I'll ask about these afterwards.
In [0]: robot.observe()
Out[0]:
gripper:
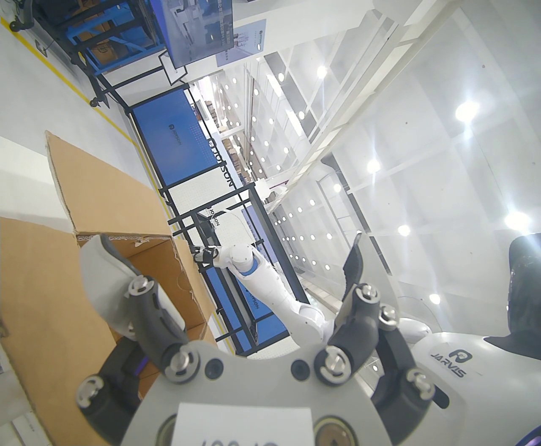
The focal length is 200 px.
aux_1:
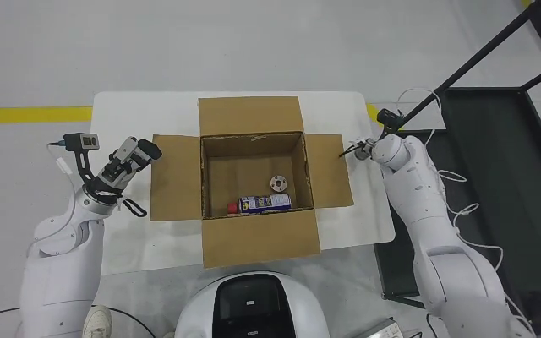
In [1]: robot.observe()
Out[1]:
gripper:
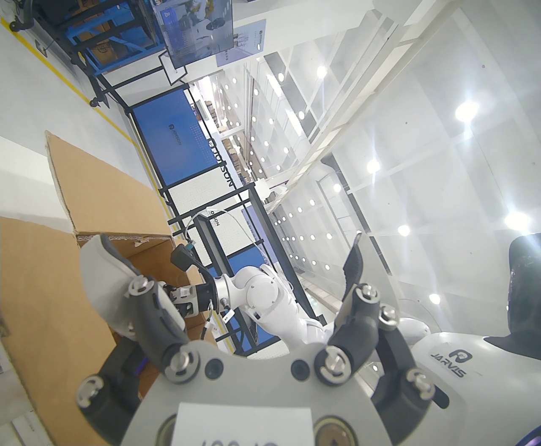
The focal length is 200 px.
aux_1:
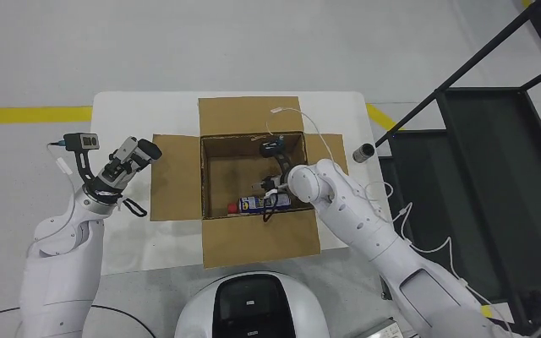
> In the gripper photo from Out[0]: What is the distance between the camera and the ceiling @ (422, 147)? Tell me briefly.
The image puts the ceiling @ (422, 147) at a depth of 3.80m.
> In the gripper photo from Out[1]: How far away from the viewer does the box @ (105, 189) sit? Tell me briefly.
The camera is separated from the box @ (105, 189) by 0.28m.
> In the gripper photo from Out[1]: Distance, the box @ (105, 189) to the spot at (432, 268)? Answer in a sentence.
The box @ (105, 189) and the spot at (432, 268) sit about 6.04m from each other.
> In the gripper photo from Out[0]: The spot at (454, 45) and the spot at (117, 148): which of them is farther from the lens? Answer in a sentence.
Between the spot at (454, 45) and the spot at (117, 148), the more distant from the lens is the spot at (454, 45).
